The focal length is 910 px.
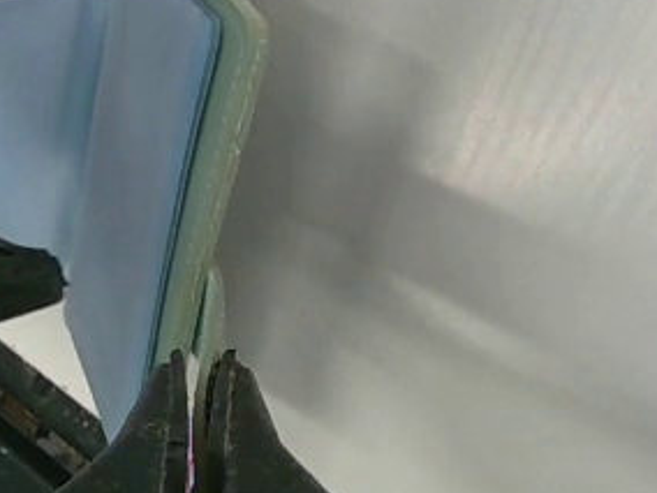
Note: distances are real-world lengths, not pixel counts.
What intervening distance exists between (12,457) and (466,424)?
0.508ft

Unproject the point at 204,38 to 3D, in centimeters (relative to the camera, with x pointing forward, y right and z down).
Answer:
(14.7, -2.0, -3.4)

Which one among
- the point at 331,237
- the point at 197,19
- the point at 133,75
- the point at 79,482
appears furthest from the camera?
the point at 331,237

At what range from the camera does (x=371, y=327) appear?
0.652ft

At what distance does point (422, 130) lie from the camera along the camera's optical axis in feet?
0.600

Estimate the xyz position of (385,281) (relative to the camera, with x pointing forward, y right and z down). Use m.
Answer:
(0.194, 0.012, 0.007)

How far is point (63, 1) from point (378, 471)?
12.8 centimetres

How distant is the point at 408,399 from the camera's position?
0.653 feet

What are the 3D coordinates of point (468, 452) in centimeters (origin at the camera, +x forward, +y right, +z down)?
(19.5, 2.9, 4.4)

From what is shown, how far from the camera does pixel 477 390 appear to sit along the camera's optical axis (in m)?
0.190

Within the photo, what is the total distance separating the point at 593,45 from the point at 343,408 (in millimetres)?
95

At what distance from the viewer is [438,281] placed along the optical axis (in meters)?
0.189

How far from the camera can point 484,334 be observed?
187mm

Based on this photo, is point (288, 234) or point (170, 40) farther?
point (288, 234)

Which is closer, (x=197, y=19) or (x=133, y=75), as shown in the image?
(x=197, y=19)

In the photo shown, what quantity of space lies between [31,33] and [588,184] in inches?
5.12

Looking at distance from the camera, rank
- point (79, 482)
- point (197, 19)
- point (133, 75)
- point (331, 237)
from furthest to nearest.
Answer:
point (331, 237)
point (133, 75)
point (197, 19)
point (79, 482)

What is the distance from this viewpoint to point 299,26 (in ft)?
0.624

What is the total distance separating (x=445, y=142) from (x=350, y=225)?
1.11 inches

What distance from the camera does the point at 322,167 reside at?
0.195 meters

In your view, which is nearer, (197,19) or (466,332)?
(197,19)

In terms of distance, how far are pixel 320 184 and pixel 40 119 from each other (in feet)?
0.235

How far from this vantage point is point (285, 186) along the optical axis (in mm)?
201
